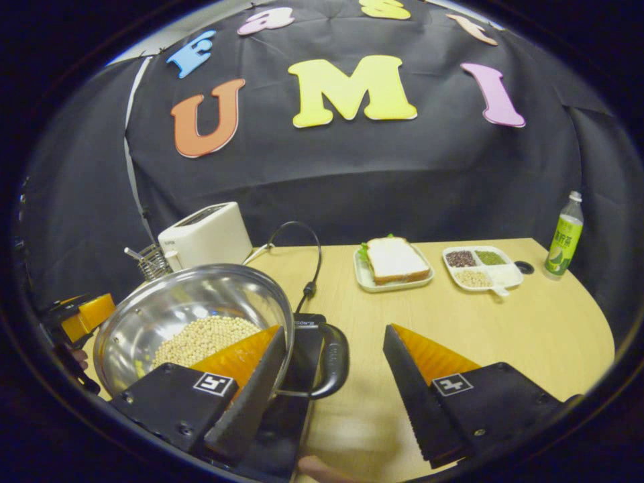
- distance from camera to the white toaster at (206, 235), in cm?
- Roughly 37 cm from the viewpoint.
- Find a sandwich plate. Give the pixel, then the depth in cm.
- (396, 261), 39 cm
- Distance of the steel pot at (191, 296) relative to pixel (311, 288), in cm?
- Approximately 21 cm.
